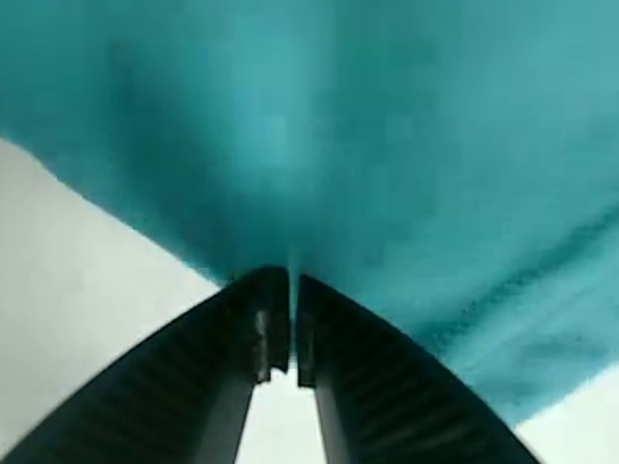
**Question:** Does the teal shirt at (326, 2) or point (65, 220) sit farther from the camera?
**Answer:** Point (65, 220)

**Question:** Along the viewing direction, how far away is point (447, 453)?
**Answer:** 3 in

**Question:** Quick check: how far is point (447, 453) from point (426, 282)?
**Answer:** 3 in

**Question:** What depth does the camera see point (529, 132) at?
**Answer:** 5 in

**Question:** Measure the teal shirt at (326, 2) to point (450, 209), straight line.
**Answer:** 2 in

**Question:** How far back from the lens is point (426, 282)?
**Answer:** 6 in

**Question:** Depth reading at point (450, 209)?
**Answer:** 6 in

